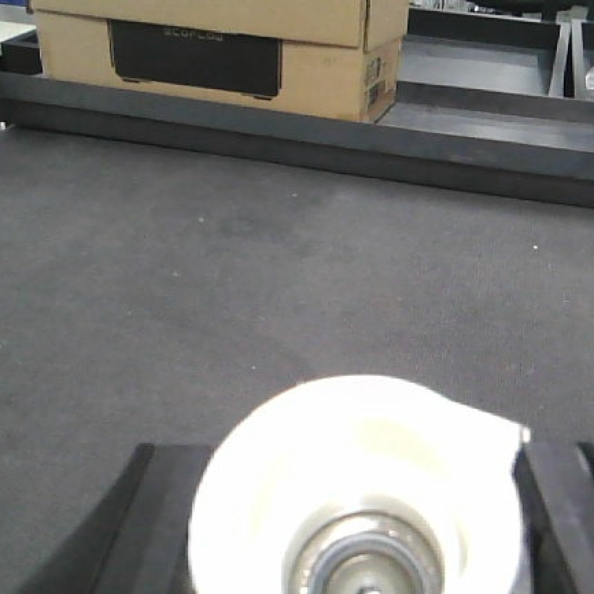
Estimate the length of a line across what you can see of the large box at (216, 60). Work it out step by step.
Physical size ≈ 51.8 cm
Opposite edges: (43, 60), (398, 60)
Size in the image = 398 - 43 = 355 px
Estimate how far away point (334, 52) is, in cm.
88.9
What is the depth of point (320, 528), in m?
0.110
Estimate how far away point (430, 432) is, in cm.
11.5
